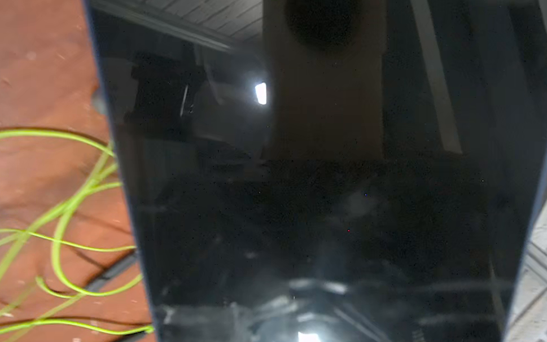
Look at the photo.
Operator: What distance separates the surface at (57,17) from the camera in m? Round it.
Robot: 0.18 metres.
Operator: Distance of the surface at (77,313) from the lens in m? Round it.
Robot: 0.29 metres.
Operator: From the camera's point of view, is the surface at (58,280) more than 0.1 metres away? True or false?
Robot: True.
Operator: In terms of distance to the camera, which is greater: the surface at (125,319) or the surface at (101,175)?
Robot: The surface at (125,319).
